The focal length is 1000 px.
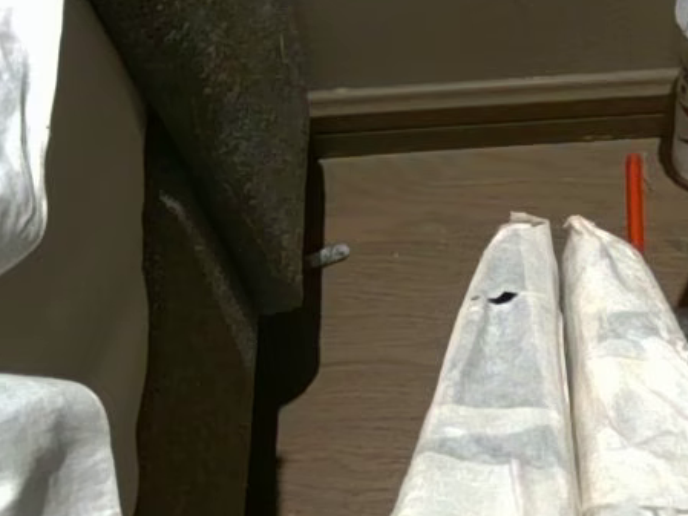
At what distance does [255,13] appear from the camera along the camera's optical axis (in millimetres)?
679

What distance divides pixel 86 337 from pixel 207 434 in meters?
0.191

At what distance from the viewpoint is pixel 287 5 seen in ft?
2.621

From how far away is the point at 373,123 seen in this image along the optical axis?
96.8 centimetres

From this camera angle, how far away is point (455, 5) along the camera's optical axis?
0.843 m

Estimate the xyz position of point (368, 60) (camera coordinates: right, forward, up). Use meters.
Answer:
(0.027, 0.907, 0.179)

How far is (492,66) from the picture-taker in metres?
0.904

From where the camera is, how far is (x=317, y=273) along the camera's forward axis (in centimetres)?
93.5

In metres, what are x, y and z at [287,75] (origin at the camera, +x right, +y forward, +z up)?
(-0.039, 0.774, 0.139)

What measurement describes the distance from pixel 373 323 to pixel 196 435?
0.344 m

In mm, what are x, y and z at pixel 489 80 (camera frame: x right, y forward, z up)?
(140, 920, 166)

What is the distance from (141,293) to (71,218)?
3.38 inches

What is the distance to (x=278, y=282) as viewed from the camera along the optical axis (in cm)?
72.6

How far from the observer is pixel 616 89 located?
2.981 feet

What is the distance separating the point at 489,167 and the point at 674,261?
21.0 centimetres

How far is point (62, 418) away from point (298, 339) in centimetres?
63.4

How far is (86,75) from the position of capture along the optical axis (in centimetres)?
46.3
